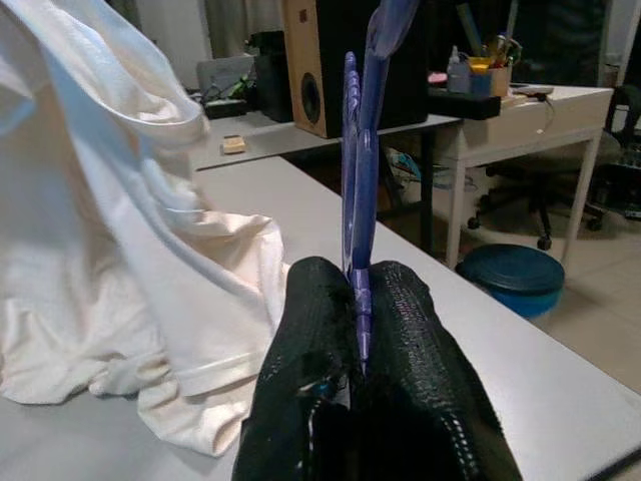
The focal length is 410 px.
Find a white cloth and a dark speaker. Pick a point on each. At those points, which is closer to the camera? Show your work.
White cloth: pixel (83, 290), depth ≈ 30.2 cm
Dark speaker: pixel (324, 29), depth ≈ 82.2 cm
Depths: 30.2 < 82.2
Closer to the camera: white cloth
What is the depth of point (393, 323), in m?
0.07
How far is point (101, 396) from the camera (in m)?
0.27
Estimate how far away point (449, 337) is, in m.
0.07
